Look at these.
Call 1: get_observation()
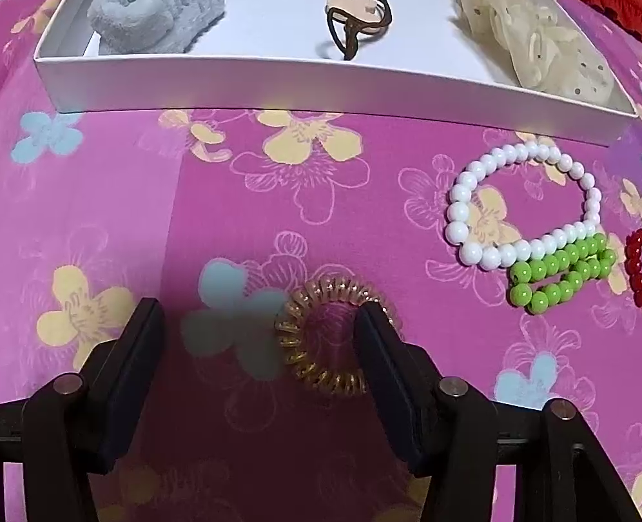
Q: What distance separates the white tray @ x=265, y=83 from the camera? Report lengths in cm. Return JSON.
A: {"result_cm": 14.8}
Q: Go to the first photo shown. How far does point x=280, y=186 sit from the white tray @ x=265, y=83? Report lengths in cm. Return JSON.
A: {"result_cm": 4.3}
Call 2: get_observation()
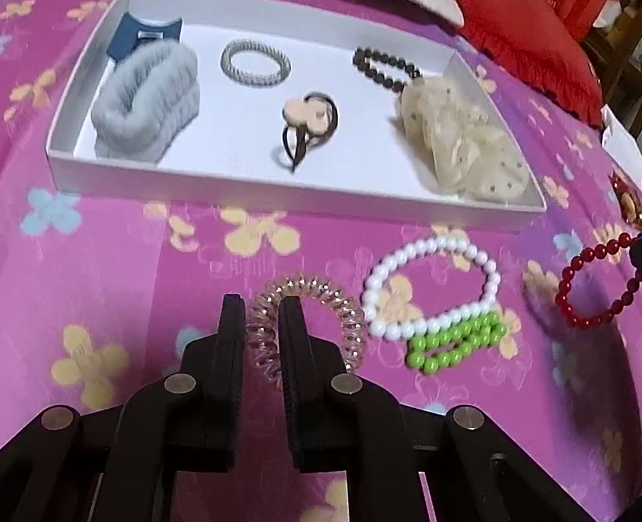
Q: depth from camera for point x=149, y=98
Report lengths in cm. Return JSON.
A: {"result_cm": 18.0}
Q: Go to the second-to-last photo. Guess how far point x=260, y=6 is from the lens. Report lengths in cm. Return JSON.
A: {"result_cm": 19.5}
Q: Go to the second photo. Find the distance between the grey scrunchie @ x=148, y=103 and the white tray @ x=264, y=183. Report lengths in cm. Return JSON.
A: {"result_cm": 7.5}
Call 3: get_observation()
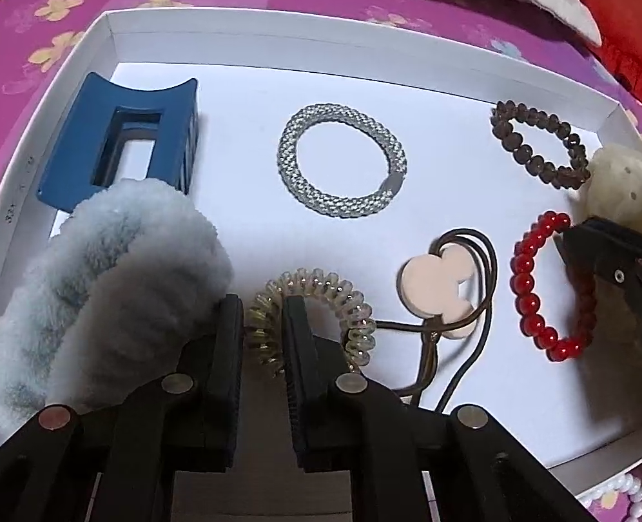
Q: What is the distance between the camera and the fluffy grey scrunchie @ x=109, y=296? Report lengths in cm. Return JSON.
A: {"result_cm": 8.0}
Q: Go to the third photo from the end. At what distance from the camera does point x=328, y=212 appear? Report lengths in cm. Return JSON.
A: {"result_cm": 14.9}
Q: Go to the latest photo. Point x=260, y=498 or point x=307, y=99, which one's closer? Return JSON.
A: {"result": "point x=260, y=498"}
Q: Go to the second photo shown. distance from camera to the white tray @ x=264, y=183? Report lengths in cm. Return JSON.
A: {"result_cm": 19.8}
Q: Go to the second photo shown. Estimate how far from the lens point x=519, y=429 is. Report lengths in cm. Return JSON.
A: {"result_cm": 21.2}
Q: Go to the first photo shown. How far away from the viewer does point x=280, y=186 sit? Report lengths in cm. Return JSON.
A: {"result_cm": 15.0}
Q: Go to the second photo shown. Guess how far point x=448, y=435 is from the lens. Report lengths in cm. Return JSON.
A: {"result_cm": 7.1}
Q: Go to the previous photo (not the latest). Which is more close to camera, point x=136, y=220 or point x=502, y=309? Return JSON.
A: {"result": "point x=136, y=220"}
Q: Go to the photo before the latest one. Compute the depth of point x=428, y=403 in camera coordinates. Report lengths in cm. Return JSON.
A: {"result_cm": 20.2}
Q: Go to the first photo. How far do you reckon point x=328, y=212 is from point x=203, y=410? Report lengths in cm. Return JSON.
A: {"result_cm": 8.4}
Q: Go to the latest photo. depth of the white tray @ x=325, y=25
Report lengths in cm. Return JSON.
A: {"result_cm": 17.1}
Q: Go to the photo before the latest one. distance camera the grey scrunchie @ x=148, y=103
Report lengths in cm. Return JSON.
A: {"result_cm": 17.9}
